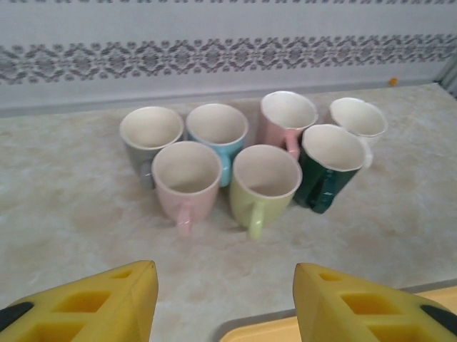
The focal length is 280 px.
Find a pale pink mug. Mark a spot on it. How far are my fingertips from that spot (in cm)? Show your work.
Where the fingertips would meet: at (226, 275), depth: about 9.4 cm
Pale pink mug: at (186, 169), depth: about 37.2 cm
Forward = object depth - fingertip depth = 37.2 - 9.4 = 27.8 cm
Right of the fingertips: about -5.0 cm
Down from the fingertips: about -4.0 cm
Total distance = sqrt(forward^2 + right^2 + down^2) = sqrt(27.8^2 + (-5.0)^2 + (-4.0)^2) = 28.5 cm
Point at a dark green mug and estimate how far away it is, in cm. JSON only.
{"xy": [332, 153], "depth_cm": 39.4}
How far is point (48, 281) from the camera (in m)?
0.332
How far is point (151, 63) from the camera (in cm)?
52.9
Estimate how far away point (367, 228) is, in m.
0.420
